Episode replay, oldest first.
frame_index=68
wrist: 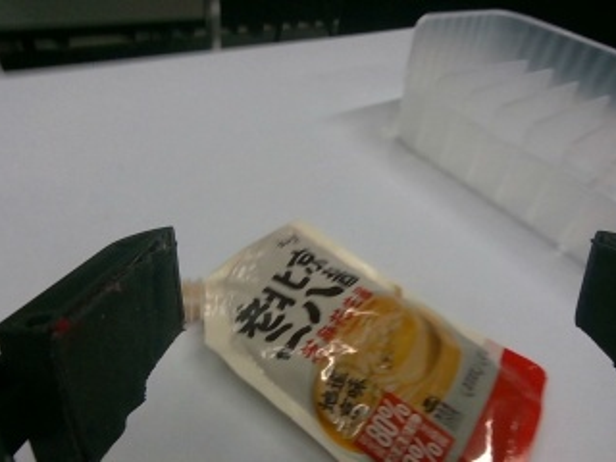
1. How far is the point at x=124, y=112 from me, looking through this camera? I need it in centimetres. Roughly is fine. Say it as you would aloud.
thirty-three centimetres
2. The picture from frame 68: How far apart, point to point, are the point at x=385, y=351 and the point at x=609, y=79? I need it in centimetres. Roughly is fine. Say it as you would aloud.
thirty centimetres
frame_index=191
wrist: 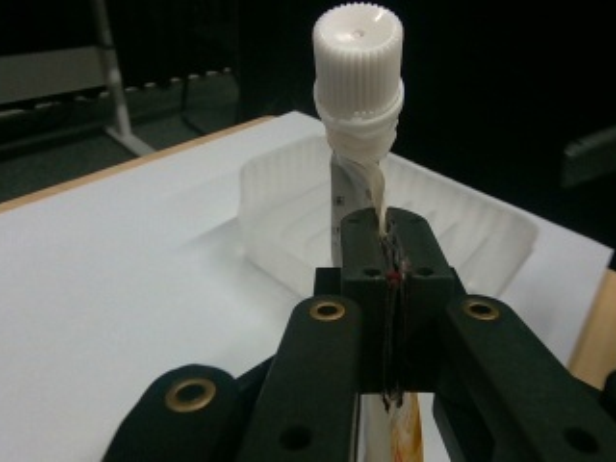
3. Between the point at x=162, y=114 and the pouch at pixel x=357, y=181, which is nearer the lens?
the pouch at pixel x=357, y=181
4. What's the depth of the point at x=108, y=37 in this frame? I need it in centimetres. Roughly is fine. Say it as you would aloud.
one hundred sixty centimetres
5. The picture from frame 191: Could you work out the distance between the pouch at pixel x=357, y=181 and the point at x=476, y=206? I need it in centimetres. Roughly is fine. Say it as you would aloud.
thirty centimetres
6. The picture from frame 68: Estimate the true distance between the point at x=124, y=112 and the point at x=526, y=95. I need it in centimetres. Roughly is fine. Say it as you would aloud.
thirty centimetres
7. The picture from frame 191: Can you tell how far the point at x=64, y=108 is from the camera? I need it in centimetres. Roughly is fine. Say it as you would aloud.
two hundred twelve centimetres
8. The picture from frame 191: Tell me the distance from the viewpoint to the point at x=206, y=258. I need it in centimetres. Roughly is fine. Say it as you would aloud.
forty-one centimetres
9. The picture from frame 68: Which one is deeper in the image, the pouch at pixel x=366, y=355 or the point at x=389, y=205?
the point at x=389, y=205
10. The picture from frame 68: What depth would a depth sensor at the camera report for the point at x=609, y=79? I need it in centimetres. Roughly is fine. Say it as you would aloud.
thirty-one centimetres
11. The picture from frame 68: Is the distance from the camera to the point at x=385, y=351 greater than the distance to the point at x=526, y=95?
no
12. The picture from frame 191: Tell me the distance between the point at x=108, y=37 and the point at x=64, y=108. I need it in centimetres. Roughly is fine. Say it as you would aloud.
sixty-nine centimetres
